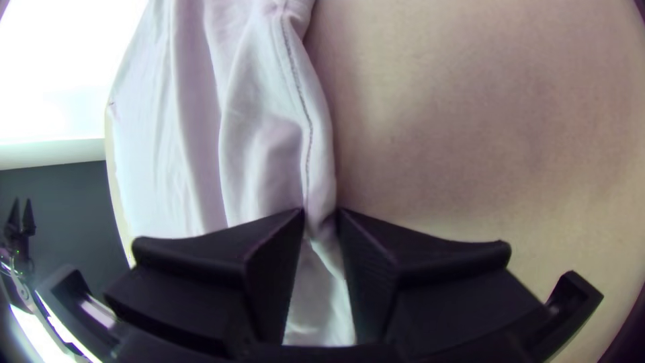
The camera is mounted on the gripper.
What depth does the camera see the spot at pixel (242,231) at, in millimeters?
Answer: 67 millimeters
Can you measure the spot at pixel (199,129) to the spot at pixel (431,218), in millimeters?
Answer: 160 millimeters
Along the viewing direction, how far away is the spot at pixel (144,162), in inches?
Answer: 10 inches
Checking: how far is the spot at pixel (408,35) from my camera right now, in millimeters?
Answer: 89 millimeters
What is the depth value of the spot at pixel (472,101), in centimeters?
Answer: 8 centimeters
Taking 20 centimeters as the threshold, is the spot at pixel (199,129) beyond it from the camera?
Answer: no
